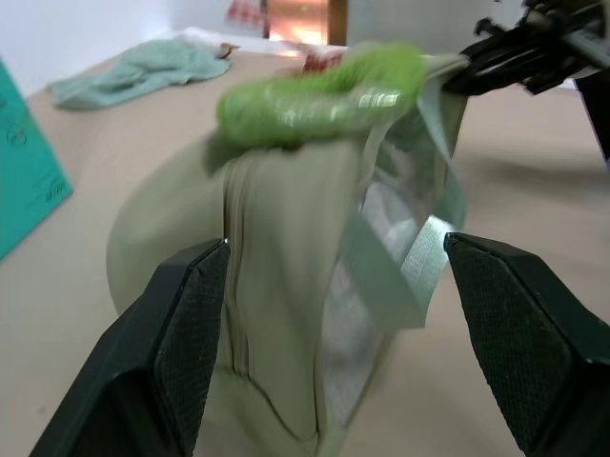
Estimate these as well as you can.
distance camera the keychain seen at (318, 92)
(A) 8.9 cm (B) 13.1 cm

B

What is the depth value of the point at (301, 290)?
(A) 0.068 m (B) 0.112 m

B

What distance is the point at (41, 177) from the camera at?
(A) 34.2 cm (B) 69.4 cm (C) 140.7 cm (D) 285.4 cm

A

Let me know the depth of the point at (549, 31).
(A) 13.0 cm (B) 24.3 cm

B

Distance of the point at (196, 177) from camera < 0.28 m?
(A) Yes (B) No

A

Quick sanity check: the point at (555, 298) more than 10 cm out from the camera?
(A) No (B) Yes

A

